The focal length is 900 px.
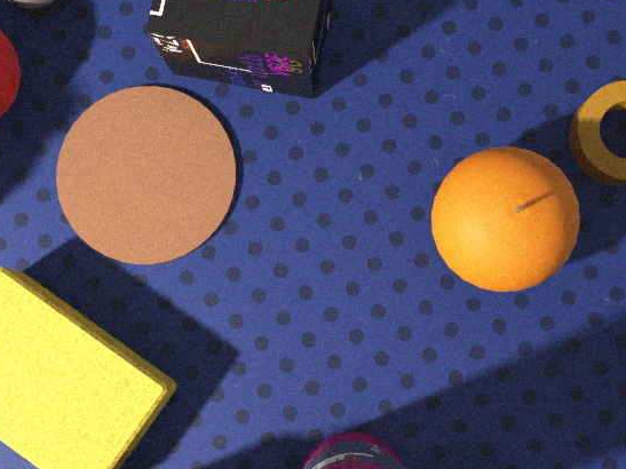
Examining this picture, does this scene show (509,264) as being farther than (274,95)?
No

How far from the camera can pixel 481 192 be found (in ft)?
1.437

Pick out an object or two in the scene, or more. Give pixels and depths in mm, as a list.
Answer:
- coaster [145,175]: 508 mm
- sponge [53,382]: 464 mm

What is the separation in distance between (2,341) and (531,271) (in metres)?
0.273

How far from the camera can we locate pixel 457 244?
44.6 centimetres

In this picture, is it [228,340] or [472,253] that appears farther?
[228,340]

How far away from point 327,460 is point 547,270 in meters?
0.146

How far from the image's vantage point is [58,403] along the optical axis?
46.3 cm

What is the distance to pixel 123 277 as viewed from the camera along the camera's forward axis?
19.91 inches

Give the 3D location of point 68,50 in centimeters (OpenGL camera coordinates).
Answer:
(-14.2, 10.6, -52.2)

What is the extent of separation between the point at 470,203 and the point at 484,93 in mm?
98

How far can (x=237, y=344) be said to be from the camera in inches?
19.66

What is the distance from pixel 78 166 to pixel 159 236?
0.062m

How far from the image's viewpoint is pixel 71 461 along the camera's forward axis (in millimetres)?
459

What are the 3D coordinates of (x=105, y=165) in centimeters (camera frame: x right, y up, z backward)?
(-11.7, 3.9, -50.9)

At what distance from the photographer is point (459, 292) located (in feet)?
1.635

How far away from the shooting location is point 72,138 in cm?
51.1
